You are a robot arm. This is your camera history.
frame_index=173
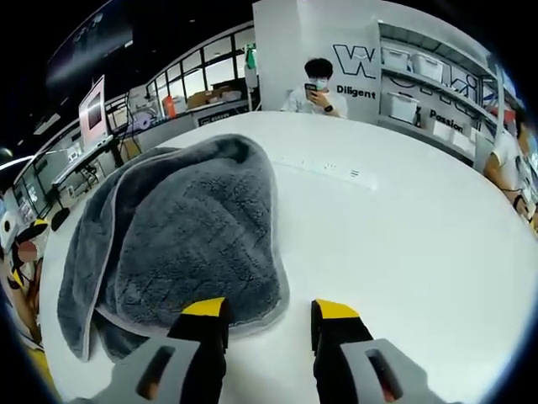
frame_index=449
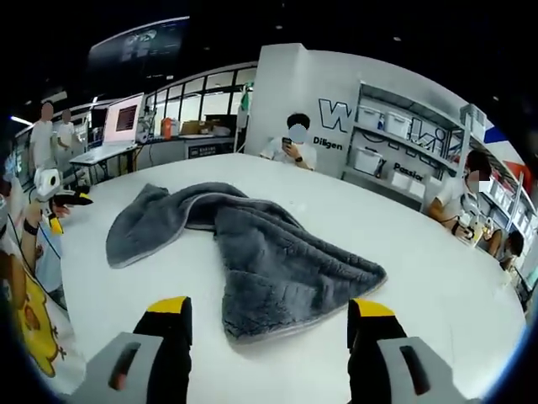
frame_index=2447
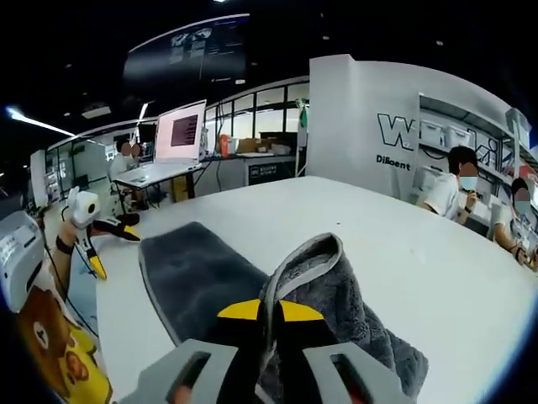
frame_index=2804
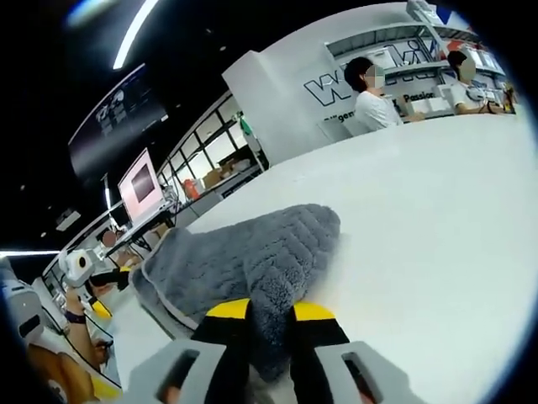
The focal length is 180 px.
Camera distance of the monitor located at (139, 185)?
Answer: 60.0 centimeters
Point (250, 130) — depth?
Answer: 235.7 centimeters
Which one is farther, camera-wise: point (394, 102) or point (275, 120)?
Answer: point (275, 120)
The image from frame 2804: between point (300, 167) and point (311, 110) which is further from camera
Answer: point (311, 110)
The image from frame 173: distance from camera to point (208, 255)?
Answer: 12.7 centimeters
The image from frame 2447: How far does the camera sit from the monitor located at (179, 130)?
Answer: 57.5 centimeters
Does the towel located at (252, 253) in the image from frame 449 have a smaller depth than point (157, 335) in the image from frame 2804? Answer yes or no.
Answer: no
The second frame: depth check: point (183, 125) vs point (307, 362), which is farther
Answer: point (183, 125)
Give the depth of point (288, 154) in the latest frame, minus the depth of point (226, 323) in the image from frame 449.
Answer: 240.7 centimeters
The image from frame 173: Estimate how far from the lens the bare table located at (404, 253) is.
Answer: 15.0 centimeters
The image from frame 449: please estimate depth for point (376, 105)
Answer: 184.2 centimeters
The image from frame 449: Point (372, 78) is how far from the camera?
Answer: 172.0 centimeters
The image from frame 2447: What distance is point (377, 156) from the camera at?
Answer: 210.3 centimeters
